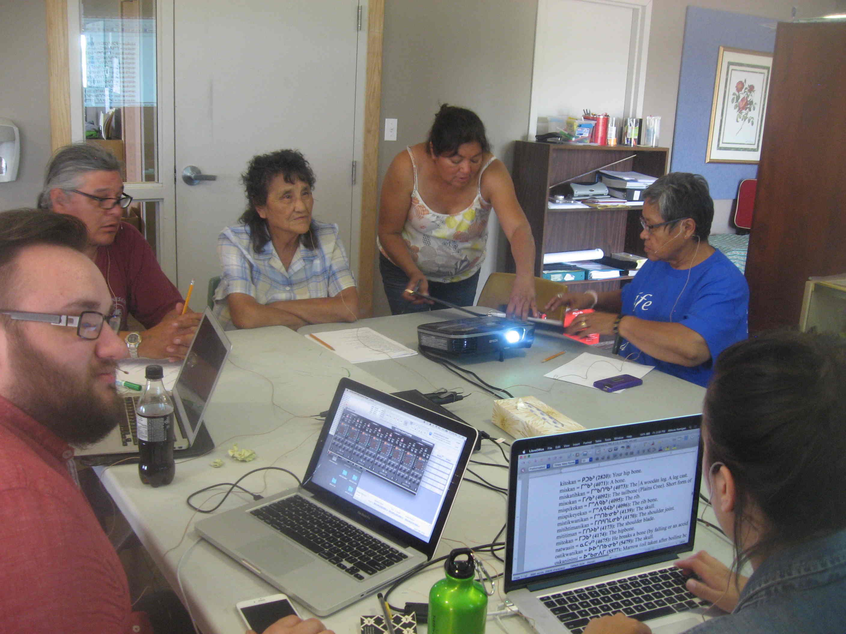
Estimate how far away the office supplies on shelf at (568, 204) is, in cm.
435.9
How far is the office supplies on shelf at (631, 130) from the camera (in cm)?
473.4
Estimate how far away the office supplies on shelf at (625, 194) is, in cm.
462.1
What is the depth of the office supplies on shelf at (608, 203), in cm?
451.2
